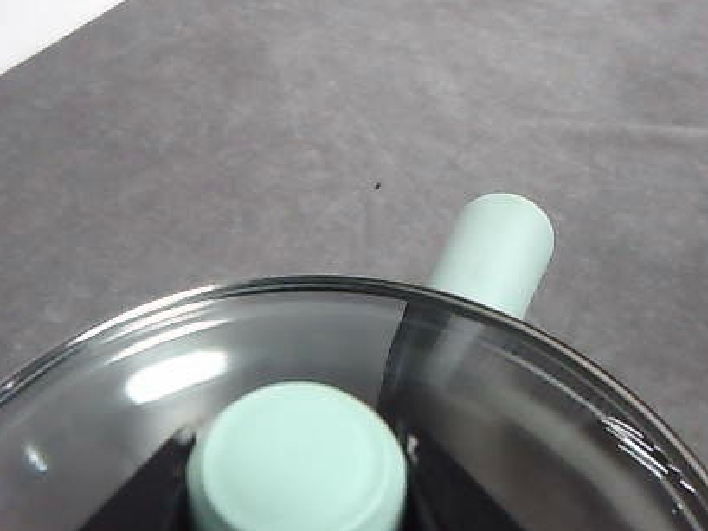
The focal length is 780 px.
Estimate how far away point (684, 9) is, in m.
0.605
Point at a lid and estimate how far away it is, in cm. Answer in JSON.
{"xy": [579, 460], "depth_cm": 16.4}
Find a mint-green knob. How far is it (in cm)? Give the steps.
Position in the image: (296, 473)
Endpoints: (189, 495), (404, 495)
Size in pixels = 404 - 189 = 215 px
Actual size ≈ 2.7 cm
Distance = focal length · actual size / size in pixels = 780 · 2.7 / 215 = 9.8 cm
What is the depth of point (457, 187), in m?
0.451
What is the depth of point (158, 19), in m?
0.612
